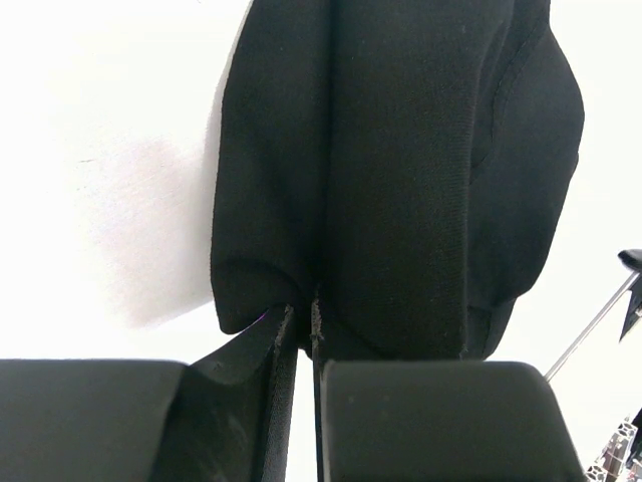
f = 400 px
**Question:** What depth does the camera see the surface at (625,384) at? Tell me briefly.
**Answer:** Somewhere near 667 millimeters.

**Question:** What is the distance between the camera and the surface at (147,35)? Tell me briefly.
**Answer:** Estimated at 107 millimeters.

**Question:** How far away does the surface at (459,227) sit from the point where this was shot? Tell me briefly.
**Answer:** Looks like 111 millimeters.

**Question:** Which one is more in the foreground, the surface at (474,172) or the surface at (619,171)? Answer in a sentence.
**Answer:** The surface at (474,172) is the nearer one.

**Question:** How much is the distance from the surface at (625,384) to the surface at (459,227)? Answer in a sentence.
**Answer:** It comes to 775 millimeters.

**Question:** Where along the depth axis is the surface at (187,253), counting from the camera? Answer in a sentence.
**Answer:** Its depth is about 135 millimeters.

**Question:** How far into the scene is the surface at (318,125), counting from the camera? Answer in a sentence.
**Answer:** It's 124 millimeters away.

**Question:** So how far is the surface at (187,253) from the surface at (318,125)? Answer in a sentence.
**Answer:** I'd say 62 millimeters.

